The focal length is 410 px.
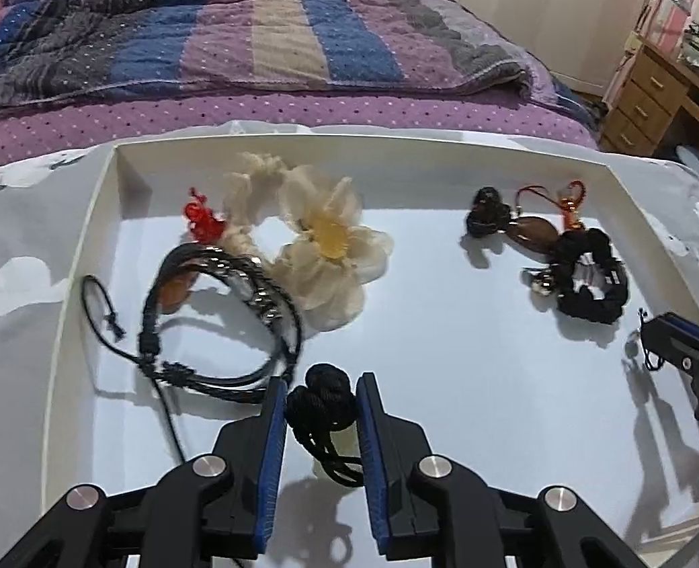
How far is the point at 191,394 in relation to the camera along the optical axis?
15.0 centimetres

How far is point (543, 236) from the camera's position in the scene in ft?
0.742

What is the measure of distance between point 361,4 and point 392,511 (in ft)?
4.769

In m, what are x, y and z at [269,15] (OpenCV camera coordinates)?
(-0.214, -0.766, 0.987)

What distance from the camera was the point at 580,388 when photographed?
0.182 meters

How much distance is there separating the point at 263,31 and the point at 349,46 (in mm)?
229

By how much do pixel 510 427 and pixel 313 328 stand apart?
0.321 ft

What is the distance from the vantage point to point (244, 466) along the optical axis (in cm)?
7.7

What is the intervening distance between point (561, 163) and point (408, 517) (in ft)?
0.851

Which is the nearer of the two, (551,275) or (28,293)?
(28,293)

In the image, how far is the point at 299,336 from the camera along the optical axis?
6.43 inches

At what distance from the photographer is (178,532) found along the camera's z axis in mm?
54

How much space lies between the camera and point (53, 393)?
0.351 ft

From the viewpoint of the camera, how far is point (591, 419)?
0.567ft

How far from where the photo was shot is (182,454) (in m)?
0.134

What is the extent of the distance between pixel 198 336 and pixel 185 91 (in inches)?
30.23

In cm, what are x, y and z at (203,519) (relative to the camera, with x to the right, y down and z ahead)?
(-2.5, 4.2, 6.2)

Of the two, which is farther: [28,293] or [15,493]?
[28,293]

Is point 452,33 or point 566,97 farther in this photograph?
point 452,33

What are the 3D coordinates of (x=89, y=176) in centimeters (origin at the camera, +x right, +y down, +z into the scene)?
(-15.5, -6.6, 20.9)

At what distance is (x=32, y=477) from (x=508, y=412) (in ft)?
0.663

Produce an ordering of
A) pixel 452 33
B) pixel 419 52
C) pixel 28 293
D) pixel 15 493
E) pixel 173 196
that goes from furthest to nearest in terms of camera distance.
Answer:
pixel 452 33
pixel 419 52
pixel 173 196
pixel 28 293
pixel 15 493

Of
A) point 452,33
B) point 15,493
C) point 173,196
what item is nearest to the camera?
point 15,493
